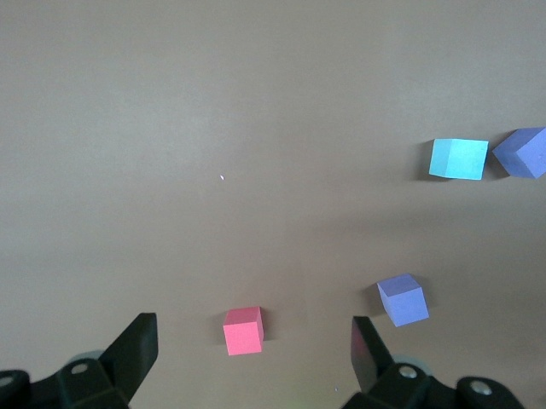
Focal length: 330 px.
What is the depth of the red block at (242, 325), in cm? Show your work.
True size ≈ 8.0 cm
Edges: (240, 308), (246, 353)
Size in pixels = √((246 - 240)² + (353 - 308)²) = 45 px
Depth = focal length × true size / size in pixels = 330 × 8.0 / 45 = 58.7 cm
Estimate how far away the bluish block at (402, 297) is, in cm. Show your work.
True size ≈ 8.0 cm
Edges: (396, 277), (410, 322)
Size in pixels = √((410 - 396)² + (322 - 277)²) = 47 px
Depth = focal length × true size / size in pixels = 330 × 8.0 / 47 = 56.2 cm
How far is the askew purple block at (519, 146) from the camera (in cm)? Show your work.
True size ≈ 8.0 cm
Edges: (519, 129), (519, 176)
Size in pixels = 176 - 129 = 47 px
Depth = focal length × true size / size in pixels = 330 × 8.0 / 47 = 56.2 cm
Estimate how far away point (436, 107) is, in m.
0.562
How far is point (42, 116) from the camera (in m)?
0.571
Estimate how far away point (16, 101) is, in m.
0.567
